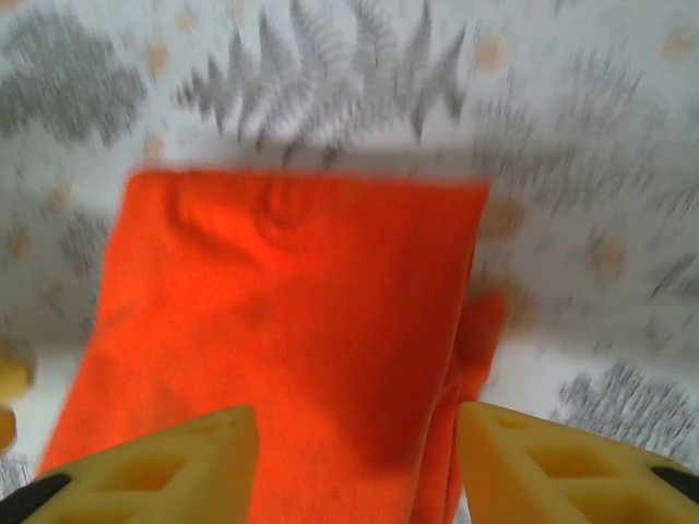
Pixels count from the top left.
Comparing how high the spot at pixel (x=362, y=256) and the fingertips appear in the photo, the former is higher.
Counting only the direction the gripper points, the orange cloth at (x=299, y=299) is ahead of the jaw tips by 6 cm.
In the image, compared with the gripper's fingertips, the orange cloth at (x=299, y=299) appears higher.
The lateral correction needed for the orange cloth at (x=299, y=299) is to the left.
